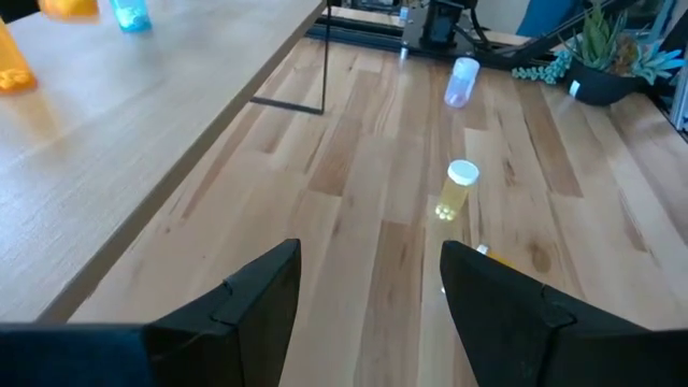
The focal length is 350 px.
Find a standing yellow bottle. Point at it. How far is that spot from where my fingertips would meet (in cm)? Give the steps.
Where the fingertips would meet: at (378, 257), depth: about 11.0 cm
Standing yellow bottle: at (458, 188), depth: about 31.8 cm
Ahead = object depth - fingertip depth = 31.8 - 11.0 = 20.8 cm
Right of the fingertips: about 9.2 cm
Down from the fingertips: about -2.6 cm
Straight-line distance = sqrt(ahead^2 + right^2 + down^2) = sqrt(20.8^2 + 9.2^2 + (-2.6)^2) = 22.9 cm
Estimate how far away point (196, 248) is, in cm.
30.6
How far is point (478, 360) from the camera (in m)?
0.084
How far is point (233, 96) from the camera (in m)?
0.213
